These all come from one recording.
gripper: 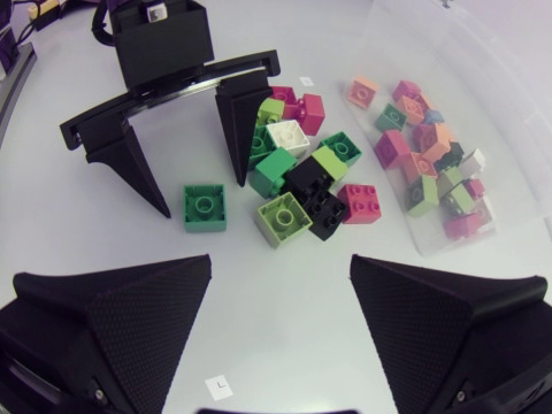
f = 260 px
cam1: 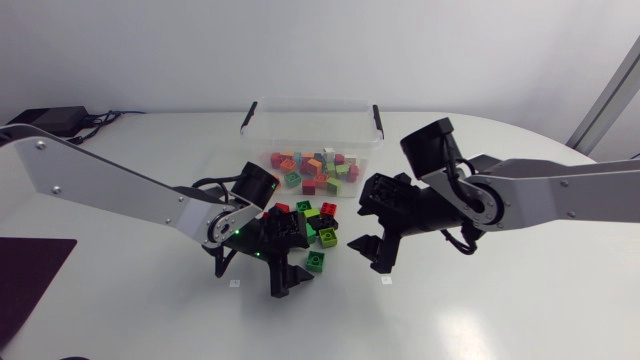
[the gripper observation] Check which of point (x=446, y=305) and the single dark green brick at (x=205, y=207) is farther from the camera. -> The single dark green brick at (x=205, y=207).
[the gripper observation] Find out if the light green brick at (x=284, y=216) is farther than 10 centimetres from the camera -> Yes.
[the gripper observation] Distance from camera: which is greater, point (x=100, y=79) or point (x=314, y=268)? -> Point (x=100, y=79).
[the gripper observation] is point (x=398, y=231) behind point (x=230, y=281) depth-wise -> Yes.
